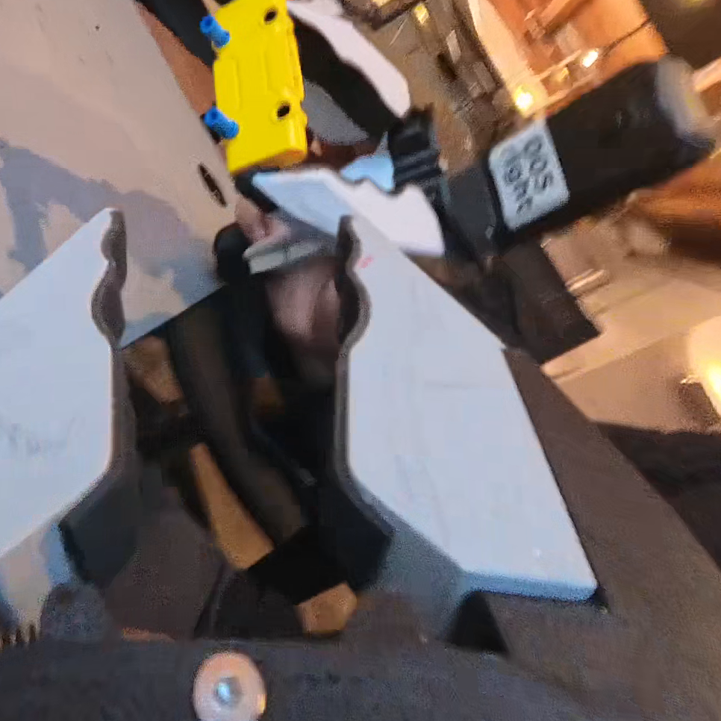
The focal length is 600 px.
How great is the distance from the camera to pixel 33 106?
0.20m

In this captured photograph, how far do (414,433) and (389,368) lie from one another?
0.01 metres

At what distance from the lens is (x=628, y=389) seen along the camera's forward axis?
544.1cm

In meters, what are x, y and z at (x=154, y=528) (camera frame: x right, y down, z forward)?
(-0.116, 0.090, 0.329)

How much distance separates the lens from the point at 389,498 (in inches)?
2.97

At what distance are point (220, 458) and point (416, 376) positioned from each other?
0.844ft

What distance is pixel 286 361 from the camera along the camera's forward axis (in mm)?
331

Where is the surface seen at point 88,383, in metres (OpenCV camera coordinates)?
(-0.039, 0.003, 0.081)

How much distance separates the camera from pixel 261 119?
0.503 feet

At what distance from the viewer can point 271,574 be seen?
441 millimetres

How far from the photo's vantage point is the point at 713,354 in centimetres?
506.1

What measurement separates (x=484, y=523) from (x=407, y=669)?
0.02 meters

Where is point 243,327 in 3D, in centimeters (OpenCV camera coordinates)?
(-6.8, -2.0, 33.2)

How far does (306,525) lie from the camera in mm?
422

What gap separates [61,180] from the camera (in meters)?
0.20
